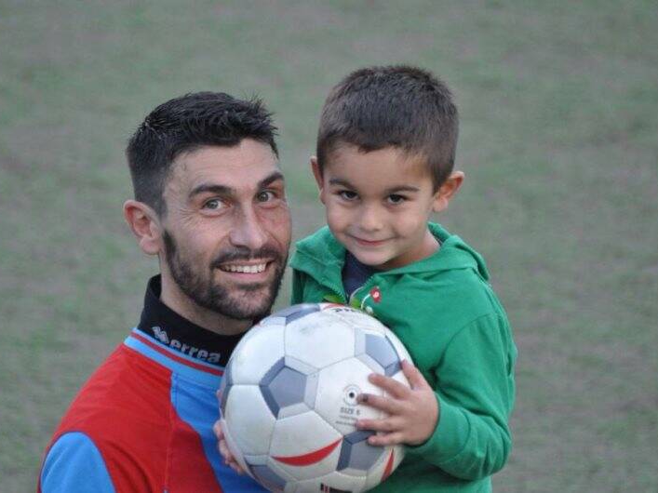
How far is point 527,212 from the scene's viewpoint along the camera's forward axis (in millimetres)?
16689

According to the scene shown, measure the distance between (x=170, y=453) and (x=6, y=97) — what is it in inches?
557

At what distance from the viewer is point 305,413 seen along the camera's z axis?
5.71 metres

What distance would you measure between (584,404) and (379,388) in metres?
7.02

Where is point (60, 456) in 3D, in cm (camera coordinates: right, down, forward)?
(-69, 54, 611)

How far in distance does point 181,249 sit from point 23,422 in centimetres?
557

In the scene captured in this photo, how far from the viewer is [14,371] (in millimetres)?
12884

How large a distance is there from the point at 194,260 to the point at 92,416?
2.04 ft

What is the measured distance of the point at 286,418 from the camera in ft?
18.8

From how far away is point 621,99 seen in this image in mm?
20056

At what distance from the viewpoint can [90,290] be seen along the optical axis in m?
14.8

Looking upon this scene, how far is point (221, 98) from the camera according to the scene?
695 centimetres

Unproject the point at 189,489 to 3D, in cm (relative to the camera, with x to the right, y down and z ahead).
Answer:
(-37, 64, 625)

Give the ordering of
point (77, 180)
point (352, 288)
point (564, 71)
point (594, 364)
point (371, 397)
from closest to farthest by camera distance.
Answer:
point (371, 397) < point (352, 288) < point (594, 364) < point (77, 180) < point (564, 71)

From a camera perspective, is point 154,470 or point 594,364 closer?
point 154,470

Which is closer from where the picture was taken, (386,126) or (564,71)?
(386,126)

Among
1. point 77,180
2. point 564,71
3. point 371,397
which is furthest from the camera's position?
point 564,71

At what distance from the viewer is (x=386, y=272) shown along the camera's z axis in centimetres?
646

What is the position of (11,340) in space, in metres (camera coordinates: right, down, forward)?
(-1.82, 0.54, 13.53)

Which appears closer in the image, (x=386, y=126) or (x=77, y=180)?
(x=386, y=126)

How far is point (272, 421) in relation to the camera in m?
5.74

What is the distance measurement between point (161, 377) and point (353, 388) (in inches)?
39.8

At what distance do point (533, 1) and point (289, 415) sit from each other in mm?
18764
